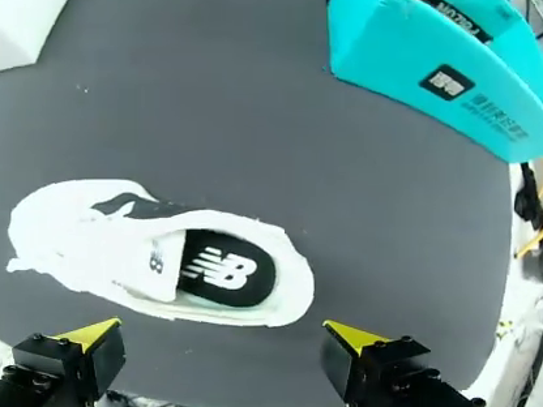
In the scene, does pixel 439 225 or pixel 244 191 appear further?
pixel 439 225

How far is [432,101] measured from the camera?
29.9cm

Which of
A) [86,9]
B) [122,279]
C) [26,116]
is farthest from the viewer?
[86,9]

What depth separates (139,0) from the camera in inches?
11.09

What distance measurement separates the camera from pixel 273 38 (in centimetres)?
30.5

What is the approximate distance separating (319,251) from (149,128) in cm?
22.1

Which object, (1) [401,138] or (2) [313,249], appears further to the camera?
(1) [401,138]

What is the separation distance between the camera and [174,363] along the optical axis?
0.803 feet

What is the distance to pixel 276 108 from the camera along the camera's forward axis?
0.29 m

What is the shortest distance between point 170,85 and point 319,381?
1.241 ft

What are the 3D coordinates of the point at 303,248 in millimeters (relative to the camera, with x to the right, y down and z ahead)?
(34, 46, 281)

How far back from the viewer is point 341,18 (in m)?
0.27

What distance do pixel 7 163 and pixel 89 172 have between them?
0.14m

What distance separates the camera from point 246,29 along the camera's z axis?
301 millimetres

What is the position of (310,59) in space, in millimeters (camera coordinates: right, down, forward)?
(54, -179, 310)

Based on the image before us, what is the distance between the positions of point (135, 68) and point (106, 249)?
8.80 inches

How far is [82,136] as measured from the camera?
0.25 m

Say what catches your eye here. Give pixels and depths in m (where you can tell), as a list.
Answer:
- shoe (85, 240): 0.172 m
- teal box (444, 38)
- dark insole (222, 270): 0.223 m
